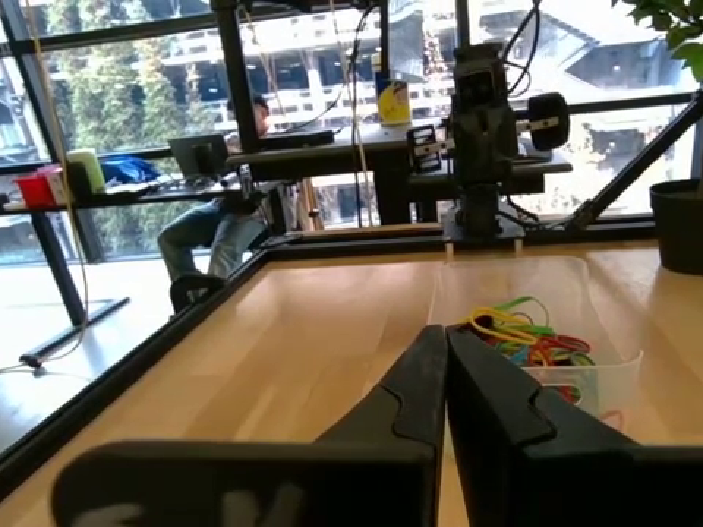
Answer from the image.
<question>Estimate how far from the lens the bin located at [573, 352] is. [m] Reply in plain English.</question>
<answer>Roughly 0.37 m from the viewpoint.</answer>
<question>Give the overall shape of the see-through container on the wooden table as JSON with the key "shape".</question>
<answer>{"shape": "rectangular"}</answer>
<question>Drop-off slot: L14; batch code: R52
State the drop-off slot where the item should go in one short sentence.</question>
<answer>The item should go in slot L14.</answer>
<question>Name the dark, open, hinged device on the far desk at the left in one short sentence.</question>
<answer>It is a laptop.</answer>
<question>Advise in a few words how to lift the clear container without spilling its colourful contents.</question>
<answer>Grip the rim and keep it level.</answer>
